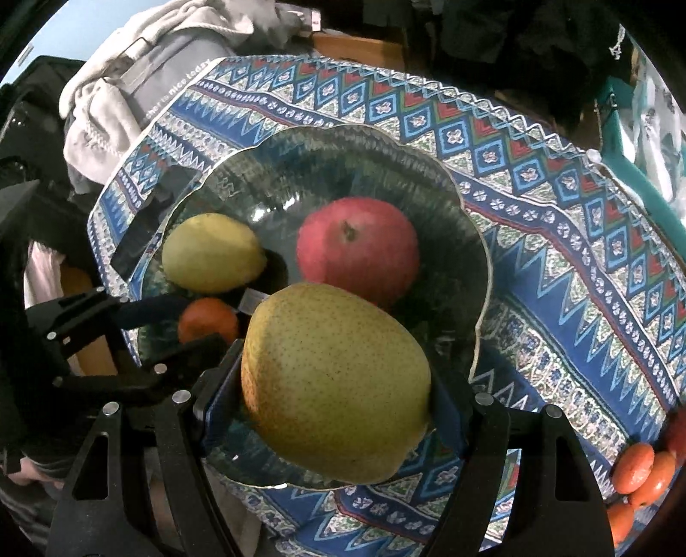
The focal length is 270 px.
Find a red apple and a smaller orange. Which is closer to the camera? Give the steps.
Red apple: at (358, 244), depth: about 12.8 cm
Smaller orange: at (206, 316), depth: about 16.3 cm
Depths: 12.8 < 16.3
Closer to the camera: red apple
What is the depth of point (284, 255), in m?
0.20
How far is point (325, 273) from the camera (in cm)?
13.7
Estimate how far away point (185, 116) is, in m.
0.31
